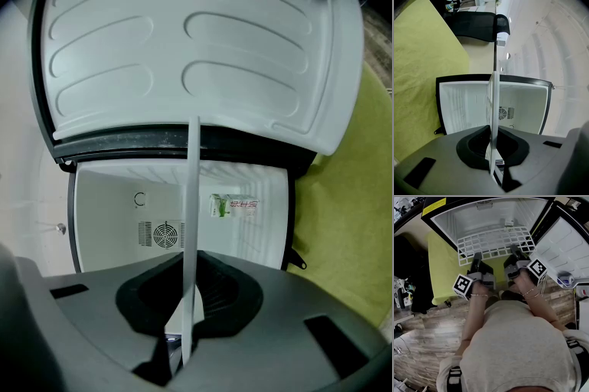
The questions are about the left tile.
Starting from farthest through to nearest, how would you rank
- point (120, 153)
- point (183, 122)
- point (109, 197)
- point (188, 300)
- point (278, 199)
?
point (109, 197) > point (278, 199) > point (120, 153) > point (183, 122) > point (188, 300)

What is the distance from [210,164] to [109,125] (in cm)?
15.2

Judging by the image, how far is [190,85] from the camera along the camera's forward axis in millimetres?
91

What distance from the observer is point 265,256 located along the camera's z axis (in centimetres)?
22.8

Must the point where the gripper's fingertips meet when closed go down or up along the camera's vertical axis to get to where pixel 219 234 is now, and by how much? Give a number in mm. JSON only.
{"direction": "down", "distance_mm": 76}

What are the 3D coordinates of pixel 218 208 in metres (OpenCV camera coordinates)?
(0.053, 0.030, 0.266)

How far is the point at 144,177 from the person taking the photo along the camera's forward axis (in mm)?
256

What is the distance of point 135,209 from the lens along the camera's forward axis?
36.6 cm

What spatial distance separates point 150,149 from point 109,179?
20.2cm

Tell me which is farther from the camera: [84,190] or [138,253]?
[138,253]

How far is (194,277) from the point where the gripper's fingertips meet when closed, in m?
0.029

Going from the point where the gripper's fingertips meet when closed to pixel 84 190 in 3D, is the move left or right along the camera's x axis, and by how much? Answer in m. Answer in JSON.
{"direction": "left", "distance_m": 0.224}

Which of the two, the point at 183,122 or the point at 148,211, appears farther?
the point at 148,211

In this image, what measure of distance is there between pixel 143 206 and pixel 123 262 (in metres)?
0.202

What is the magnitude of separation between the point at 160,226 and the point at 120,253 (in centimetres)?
15.6

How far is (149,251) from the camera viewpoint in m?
0.367

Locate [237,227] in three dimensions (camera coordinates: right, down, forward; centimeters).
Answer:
(13.8, 10.5, 36.5)

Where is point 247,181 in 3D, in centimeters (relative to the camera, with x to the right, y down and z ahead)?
(13.6, -3.7, 29.3)

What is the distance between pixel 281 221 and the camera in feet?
0.659

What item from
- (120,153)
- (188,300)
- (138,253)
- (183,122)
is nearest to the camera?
(188,300)

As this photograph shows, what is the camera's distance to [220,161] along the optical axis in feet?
0.576

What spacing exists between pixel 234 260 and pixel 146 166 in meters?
0.181

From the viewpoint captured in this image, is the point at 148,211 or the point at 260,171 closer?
the point at 260,171

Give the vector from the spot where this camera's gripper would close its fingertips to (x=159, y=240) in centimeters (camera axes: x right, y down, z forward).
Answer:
(-11.1, 9.7, 25.5)

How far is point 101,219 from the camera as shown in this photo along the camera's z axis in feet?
0.768

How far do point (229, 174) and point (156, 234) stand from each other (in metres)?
0.295

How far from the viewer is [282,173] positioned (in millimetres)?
194
